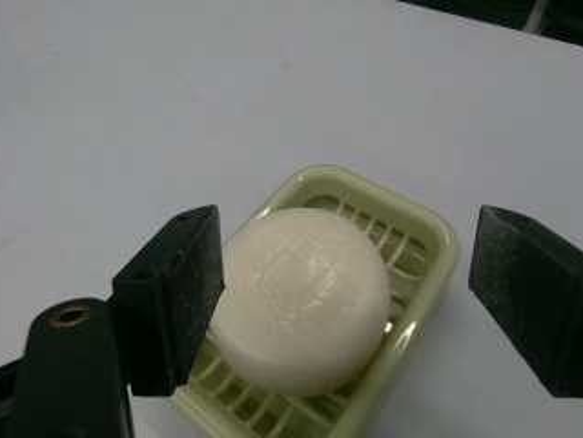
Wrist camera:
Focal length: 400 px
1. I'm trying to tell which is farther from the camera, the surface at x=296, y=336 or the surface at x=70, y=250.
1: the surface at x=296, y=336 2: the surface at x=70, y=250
2: the surface at x=70, y=250
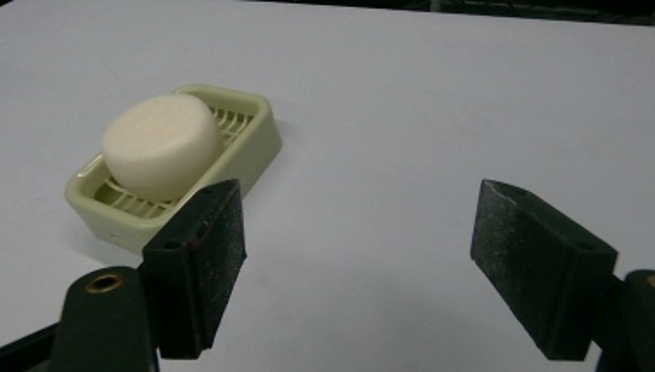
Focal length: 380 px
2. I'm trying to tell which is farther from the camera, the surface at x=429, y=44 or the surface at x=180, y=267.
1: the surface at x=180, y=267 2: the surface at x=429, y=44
2: the surface at x=429, y=44
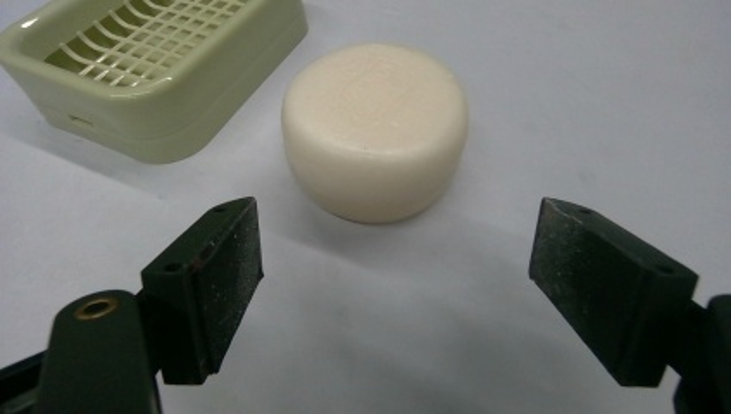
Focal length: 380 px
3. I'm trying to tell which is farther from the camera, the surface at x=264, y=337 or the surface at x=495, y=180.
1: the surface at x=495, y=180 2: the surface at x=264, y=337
1: the surface at x=495, y=180
